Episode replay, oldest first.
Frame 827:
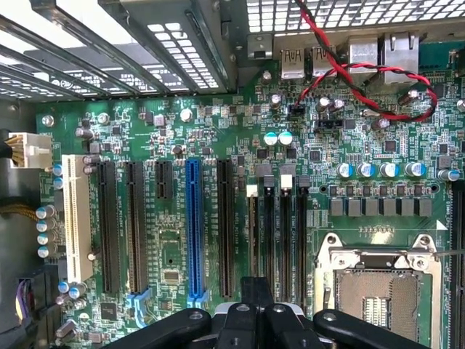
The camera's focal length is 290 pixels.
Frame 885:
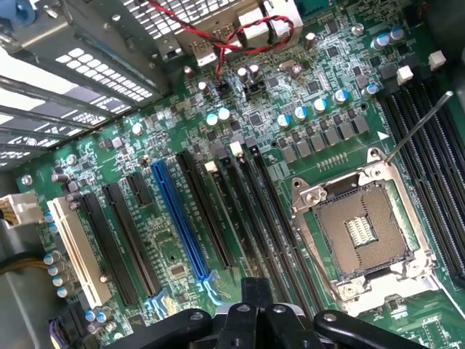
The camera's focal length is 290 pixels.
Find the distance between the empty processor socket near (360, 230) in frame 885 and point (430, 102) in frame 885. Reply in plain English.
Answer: 0.099 m
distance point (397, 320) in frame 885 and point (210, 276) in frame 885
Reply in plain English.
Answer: Somewhere around 0.137 m.
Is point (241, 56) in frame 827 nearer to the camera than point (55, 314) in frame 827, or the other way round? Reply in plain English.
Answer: Point (241, 56) in frame 827 is in front.
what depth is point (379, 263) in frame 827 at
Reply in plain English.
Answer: Looks like 0.181 m.
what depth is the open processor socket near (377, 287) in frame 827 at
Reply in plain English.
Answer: Roughly 0.181 m.
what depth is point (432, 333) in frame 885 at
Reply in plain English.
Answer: About 0.200 m.
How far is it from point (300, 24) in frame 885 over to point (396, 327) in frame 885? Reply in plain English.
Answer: Looks like 0.216 m.
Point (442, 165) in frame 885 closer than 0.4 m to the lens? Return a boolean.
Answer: True
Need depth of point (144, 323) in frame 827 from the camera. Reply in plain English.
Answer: About 0.188 m from the camera.
